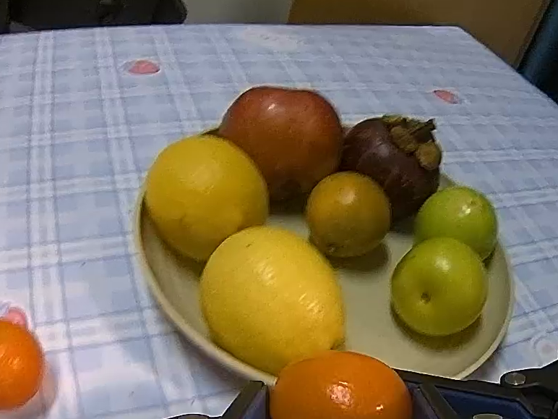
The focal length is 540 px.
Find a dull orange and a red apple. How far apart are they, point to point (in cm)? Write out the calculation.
Dull orange: pixel (348, 214), depth ≈ 25.8 cm
Red apple: pixel (283, 140), depth ≈ 26.3 cm
Offset in the image plane ≈ 4.9 cm
Depth offset = 26.3 − 25.8 = 0.5 cm
Distance = √(offset in the image plane² + depth offset²) = √(4.9² + 0.5²) = 4.9 cm
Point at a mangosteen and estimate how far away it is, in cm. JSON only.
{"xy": [395, 162], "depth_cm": 28.3}
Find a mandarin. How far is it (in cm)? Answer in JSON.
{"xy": [342, 417], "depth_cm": 13.2}
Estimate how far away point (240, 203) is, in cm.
23.0
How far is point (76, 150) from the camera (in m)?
0.296
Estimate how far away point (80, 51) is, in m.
0.379
